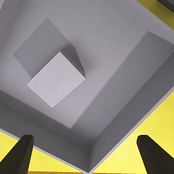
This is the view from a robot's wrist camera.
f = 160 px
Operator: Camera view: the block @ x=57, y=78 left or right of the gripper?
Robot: left
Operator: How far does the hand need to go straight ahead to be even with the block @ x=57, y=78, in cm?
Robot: approx. 12.4 centimeters
